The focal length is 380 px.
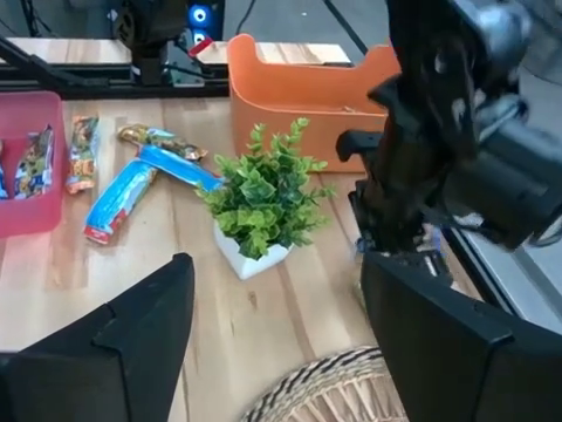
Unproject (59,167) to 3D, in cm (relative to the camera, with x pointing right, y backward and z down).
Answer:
(-26.2, -42.7, -5.2)

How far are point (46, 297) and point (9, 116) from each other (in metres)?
0.258

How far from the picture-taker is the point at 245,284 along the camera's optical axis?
42.5 centimetres

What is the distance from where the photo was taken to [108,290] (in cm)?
38.7

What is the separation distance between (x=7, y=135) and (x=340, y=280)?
472 mm

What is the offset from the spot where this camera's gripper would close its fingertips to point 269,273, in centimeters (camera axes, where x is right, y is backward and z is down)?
(-1.5, -33.1, 5.5)

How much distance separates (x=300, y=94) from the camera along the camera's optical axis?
0.629 m

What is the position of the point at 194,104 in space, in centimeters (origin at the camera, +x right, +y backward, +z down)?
(-14.1, -61.0, -17.3)

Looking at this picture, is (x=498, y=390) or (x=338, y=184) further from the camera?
(x=338, y=184)

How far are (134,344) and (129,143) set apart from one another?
516 mm

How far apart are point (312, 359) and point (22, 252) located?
32.9cm

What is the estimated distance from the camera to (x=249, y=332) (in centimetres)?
39.2

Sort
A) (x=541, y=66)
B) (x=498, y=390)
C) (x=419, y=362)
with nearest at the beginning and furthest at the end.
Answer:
1. (x=498, y=390)
2. (x=419, y=362)
3. (x=541, y=66)

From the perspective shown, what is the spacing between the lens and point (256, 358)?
0.377 metres

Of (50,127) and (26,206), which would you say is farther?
(50,127)

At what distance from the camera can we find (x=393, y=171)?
31.9 cm

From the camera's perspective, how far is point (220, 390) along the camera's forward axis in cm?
35.0

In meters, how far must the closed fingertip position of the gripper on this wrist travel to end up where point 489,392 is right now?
0.058

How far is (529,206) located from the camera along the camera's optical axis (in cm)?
25.4

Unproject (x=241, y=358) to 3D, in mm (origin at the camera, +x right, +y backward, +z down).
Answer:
(-39, -374, 144)

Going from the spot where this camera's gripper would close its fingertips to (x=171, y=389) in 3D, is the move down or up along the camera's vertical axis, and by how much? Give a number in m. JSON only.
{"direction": "down", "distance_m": 0.023}

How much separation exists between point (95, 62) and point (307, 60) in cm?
39.9

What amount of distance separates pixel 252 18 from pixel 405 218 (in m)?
2.796

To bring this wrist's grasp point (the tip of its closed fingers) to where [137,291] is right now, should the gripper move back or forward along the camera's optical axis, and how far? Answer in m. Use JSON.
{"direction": "back", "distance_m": 0.031}

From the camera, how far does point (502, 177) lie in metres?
0.261

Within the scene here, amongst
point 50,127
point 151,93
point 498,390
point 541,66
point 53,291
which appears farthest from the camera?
point 541,66
